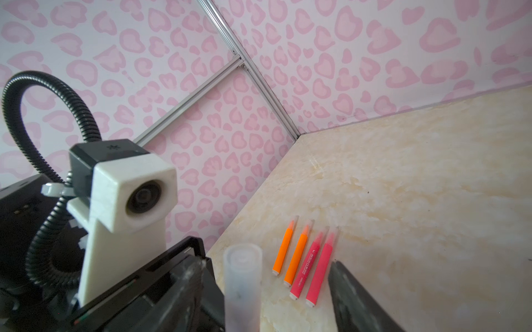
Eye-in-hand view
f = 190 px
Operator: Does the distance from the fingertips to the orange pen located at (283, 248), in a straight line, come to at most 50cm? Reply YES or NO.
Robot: YES.
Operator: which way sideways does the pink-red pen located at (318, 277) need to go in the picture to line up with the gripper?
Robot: Left.
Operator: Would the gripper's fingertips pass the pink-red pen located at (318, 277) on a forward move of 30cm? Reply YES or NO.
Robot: YES.
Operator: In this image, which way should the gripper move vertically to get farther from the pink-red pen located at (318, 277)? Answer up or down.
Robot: Up.
